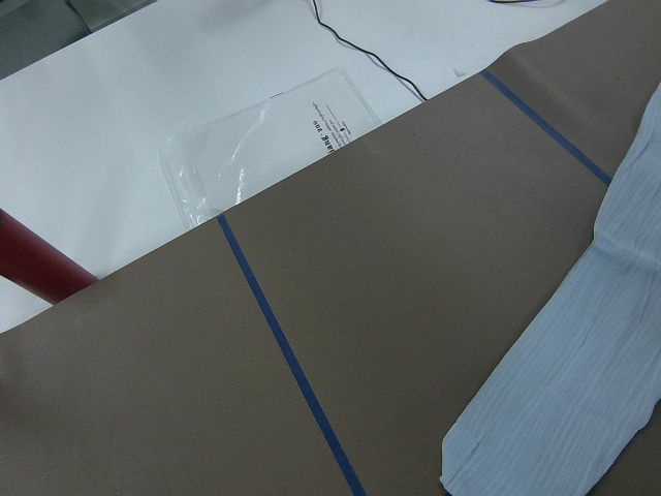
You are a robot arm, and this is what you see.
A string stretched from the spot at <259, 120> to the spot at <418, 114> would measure 30.8 cm.
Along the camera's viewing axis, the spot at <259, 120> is 82.4 cm out.
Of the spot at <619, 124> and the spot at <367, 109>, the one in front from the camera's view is the spot at <619, 124>.
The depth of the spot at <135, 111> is 88.9 cm.
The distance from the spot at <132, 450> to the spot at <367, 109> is 59.2 cm.
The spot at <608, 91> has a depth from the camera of 59.8 cm.
